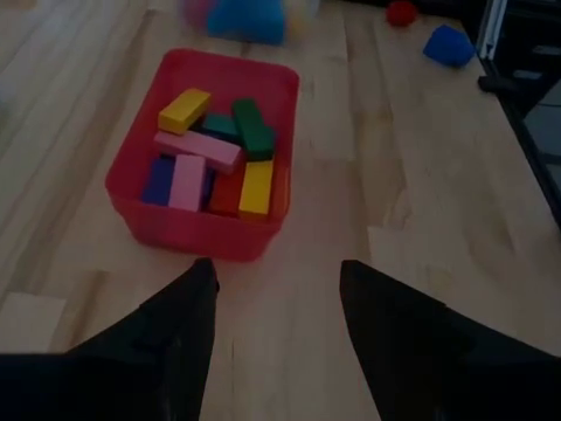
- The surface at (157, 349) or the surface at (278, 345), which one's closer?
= surface at (157, 349)
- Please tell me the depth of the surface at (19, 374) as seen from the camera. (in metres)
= 0.032
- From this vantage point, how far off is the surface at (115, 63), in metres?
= 0.427
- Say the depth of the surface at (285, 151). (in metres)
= 0.325
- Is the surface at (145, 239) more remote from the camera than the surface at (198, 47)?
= No.
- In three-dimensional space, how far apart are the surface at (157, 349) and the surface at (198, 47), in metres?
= 0.482
